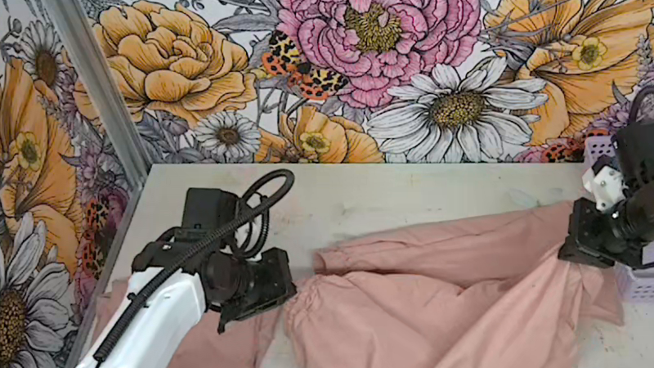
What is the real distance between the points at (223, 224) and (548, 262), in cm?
43.2
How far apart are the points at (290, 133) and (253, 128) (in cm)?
7.2
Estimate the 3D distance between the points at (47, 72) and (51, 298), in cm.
35.3
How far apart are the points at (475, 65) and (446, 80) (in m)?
0.059
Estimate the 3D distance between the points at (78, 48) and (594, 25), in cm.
85.7
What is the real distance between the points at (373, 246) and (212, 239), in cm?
40.9
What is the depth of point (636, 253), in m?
0.772
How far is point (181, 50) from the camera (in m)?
1.077
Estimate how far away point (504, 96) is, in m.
1.148
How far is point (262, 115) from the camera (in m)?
1.183
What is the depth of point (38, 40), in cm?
94.4
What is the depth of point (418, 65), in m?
1.099
